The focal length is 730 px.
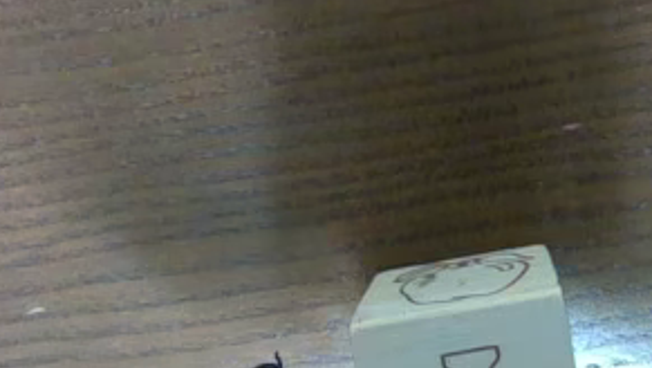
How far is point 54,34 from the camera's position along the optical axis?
137 millimetres

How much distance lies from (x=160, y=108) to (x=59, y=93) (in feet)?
0.059

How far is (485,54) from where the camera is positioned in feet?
0.399

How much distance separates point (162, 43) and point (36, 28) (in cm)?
2.2

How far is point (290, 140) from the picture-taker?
0.131 metres

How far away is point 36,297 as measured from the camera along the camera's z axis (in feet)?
0.475

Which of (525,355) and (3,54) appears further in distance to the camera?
(3,54)

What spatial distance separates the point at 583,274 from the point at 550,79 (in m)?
0.035

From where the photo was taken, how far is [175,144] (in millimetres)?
135

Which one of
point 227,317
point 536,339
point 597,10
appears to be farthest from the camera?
point 227,317

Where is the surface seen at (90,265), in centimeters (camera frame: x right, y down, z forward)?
(-4.1, 1.4, 14.2)

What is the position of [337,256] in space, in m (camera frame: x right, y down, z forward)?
(0.003, 0.013, 0.132)

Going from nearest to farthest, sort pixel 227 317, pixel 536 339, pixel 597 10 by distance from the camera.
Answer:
pixel 536 339
pixel 597 10
pixel 227 317

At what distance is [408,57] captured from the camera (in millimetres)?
124

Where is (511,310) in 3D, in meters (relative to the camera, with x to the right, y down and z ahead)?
(0.025, 0.017, 0.096)

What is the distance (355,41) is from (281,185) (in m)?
0.028

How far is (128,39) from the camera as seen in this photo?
134 mm

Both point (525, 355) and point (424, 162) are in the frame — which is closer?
point (525, 355)

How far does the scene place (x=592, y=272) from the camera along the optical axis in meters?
0.123

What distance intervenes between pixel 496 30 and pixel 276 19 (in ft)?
0.124

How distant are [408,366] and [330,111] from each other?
0.158ft

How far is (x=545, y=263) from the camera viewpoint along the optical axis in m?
0.111
